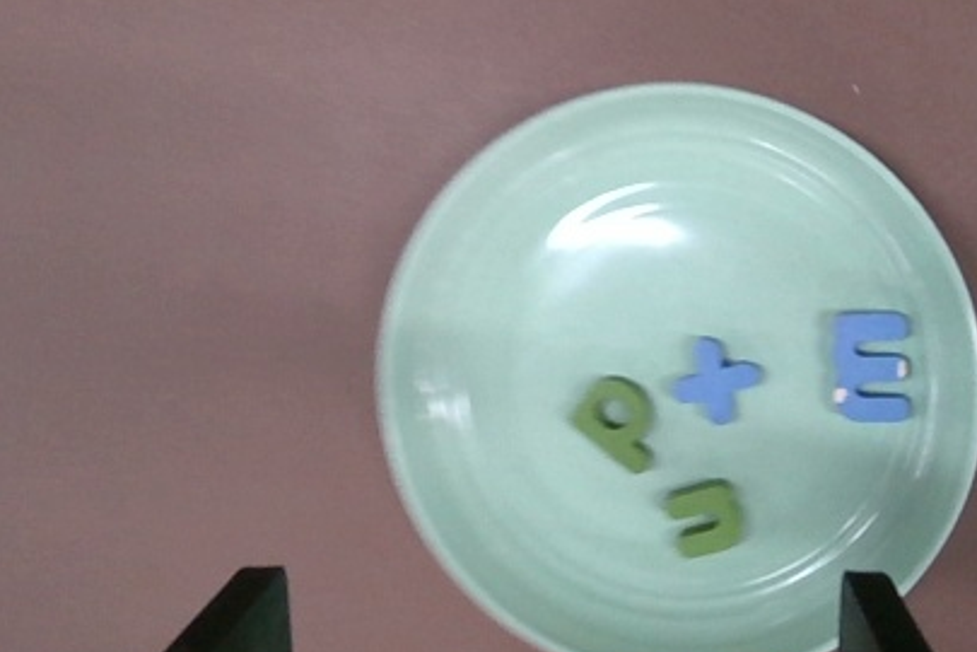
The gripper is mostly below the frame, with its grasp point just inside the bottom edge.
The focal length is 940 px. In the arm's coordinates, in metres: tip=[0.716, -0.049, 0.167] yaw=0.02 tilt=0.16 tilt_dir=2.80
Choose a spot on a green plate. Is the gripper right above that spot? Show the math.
Green plate: pixel (681, 368)
Spot straight below the gripper: (668, 430)
Error right in the picture ≈ 0.005 m
Error up in the picture ≈ 0.023 m
Picture right, in the arm's axes = (cos(yaw), sin(yaw)) = (cos(0.02), sin(0.02)) = (1.000, 0.020)
Picture up, in the arm's axes = (-sin(yaw), cos(yaw)) = (-0.020, 1.000)
Move = error right * picture right + error up * picture up = 0.005 * (1.000, 0.020) + 0.023 * (-0.020, 1.000) = (0.005, 0.023) m
Goal = tip + move = (0.716, -0.049) + (0.005, 0.023) = (0.721, -0.026) m
Distance to move = sqrt(0.005^2 + 0.023^2) = 0.024 m
Lined up (within 0.02 m)? 0.024 >= 0.02, so no
